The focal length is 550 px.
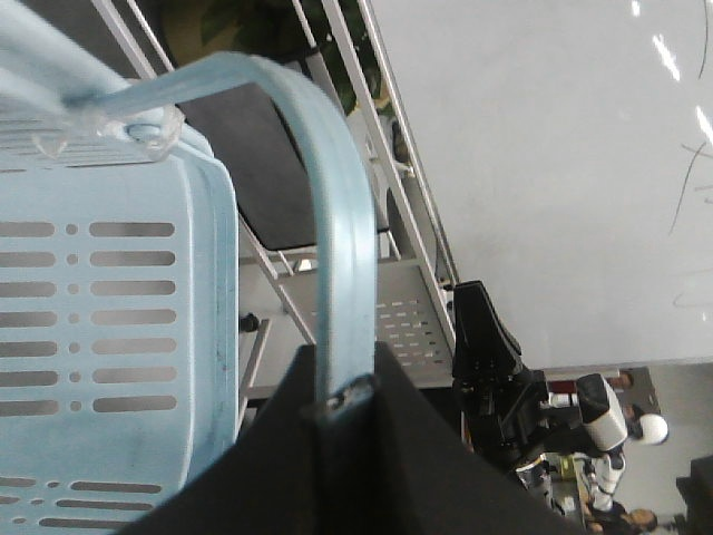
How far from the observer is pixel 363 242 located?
0.09 m

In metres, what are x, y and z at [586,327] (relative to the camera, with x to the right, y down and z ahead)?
(0.507, 0.176, 1.154)

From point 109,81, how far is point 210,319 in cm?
18.5

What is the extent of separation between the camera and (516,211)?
104.9 cm

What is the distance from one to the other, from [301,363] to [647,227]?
106.7cm

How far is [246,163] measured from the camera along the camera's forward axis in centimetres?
106.1

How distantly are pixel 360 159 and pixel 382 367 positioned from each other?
39mm

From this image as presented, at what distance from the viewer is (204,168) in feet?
0.96

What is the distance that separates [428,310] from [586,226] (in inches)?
13.33

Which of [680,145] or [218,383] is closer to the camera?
[218,383]

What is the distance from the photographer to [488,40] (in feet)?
2.77

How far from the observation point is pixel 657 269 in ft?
3.45

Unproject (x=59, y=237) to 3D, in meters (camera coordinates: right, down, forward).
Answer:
(-0.152, -0.003, 0.297)

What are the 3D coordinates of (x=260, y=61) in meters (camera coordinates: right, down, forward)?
(-0.016, -0.034, 0.103)

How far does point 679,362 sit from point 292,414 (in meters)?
1.21

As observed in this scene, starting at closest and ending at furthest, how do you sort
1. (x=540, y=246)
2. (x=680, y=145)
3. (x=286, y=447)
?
(x=286, y=447)
(x=680, y=145)
(x=540, y=246)

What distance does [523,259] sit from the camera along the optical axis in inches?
43.91

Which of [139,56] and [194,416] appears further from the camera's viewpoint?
[139,56]

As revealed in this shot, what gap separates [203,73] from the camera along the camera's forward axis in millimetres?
127

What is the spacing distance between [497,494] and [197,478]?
3.7cm

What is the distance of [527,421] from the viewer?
422 millimetres

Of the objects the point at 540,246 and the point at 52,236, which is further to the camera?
the point at 540,246

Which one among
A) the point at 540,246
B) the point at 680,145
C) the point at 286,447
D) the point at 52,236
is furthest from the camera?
the point at 540,246
